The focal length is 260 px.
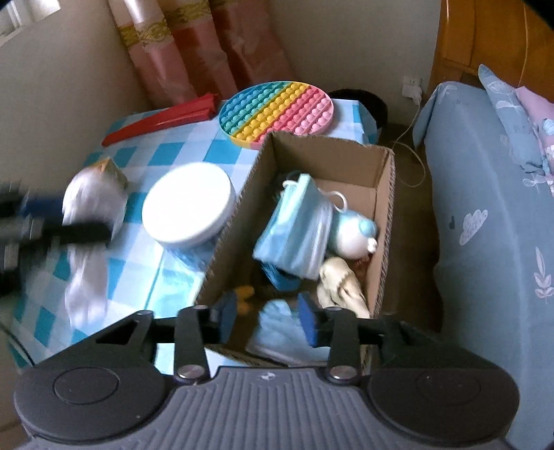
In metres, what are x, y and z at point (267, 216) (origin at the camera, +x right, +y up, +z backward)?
(-0.003, 0.022, -0.282)

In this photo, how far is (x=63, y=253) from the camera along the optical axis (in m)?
0.32

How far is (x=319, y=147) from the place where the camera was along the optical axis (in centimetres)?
25.8

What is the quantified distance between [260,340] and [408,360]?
15.2 centimetres

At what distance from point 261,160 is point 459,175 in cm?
61.5

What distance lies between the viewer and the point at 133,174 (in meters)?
0.38

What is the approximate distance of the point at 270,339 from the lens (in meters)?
0.19

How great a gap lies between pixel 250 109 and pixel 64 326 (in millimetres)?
444

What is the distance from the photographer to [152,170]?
0.38m

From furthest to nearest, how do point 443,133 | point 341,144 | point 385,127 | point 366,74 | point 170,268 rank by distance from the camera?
point 385,127 > point 366,74 > point 443,133 > point 170,268 > point 341,144

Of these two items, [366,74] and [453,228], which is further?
[366,74]

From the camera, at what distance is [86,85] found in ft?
1.27

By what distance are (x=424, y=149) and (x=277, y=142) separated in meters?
0.91

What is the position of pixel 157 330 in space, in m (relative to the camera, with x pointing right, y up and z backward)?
(-0.041, -0.034, -0.084)

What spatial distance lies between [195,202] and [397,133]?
1.10 m

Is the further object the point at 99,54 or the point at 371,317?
the point at 99,54

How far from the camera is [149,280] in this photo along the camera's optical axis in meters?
0.28

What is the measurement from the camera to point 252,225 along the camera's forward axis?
257 millimetres

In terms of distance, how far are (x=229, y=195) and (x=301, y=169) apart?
106mm

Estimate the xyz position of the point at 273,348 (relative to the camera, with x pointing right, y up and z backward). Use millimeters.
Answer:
(2, -88, -191)

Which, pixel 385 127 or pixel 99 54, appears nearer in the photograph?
pixel 99 54

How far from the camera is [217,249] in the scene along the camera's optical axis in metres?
0.20

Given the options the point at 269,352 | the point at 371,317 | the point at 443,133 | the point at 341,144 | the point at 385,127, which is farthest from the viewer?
the point at 385,127
